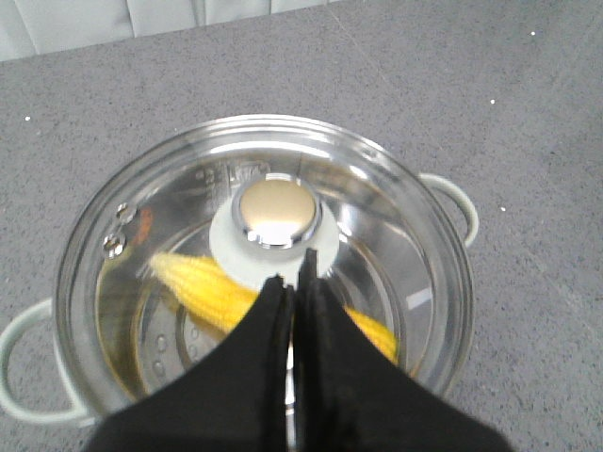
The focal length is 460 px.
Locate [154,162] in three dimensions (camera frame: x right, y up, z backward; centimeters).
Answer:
(-10.1, 2.9, -31.8)

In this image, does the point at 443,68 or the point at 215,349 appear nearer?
the point at 215,349

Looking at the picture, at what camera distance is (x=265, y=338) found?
87 mm

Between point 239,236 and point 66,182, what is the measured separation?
318 mm

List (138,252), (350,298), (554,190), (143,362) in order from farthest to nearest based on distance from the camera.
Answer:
(554,190) → (350,298) → (138,252) → (143,362)

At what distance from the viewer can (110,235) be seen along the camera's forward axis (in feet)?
0.943

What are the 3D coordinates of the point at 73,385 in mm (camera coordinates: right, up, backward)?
(-113, -89, -231)

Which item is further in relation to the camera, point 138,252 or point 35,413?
point 138,252

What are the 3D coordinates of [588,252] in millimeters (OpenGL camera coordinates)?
(287, -48, -467)

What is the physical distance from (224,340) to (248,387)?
19 mm

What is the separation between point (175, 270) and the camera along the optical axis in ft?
1.093

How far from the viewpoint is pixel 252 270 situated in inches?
9.27

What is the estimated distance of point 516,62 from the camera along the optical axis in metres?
0.655

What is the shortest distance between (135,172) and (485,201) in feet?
1.183

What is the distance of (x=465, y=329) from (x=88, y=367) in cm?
20.1

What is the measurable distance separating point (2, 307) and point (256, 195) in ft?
0.946

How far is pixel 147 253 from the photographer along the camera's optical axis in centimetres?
32.3

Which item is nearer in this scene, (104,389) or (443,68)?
(104,389)

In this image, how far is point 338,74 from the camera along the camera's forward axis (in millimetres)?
609

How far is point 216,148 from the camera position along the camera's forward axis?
13.28 inches

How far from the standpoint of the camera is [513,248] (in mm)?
464

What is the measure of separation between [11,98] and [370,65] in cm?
44.0

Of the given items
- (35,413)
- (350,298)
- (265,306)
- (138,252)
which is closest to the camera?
(265,306)
